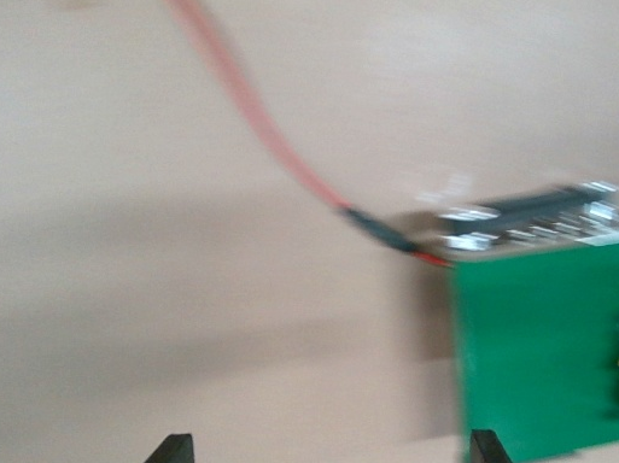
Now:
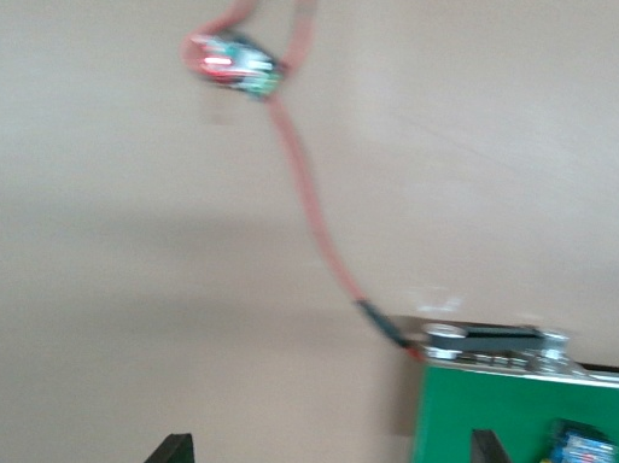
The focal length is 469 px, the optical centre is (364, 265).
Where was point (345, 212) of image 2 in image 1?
[293, 95]
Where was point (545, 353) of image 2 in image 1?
[596, 214]
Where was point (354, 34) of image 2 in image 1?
out of view
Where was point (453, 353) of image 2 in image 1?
[480, 240]
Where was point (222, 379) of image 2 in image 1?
[201, 350]
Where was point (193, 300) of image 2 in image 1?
[132, 264]
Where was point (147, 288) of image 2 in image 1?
[67, 264]
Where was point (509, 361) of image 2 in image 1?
[554, 231]
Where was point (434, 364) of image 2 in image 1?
[461, 259]
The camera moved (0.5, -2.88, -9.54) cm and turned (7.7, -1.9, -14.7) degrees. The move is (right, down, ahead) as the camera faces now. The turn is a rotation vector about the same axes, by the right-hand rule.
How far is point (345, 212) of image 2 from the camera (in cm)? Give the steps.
Match in image 1: (293, 95)
Lens distortion: small
Corrected for the turn = (293, 95) rotated by (-7.7, 1.9, 14.7) degrees = (347, 153)
Shift in y = 153 - 212 = -59 px
Pixels from centre = 153 - 265 = -112 px
Depth = (focal length * move down - pixels from centre * move ahead) / shift = (469 * (-2.88) - (-112) * (-9.54)) / (-59) = (-1350.72 - 1068.48) / (-59) = -2419.2 / (-59) = 41.0 cm
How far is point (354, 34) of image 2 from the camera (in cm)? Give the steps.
Match in image 1: out of view, so can't triangulate
Depth ~ 38.1 cm
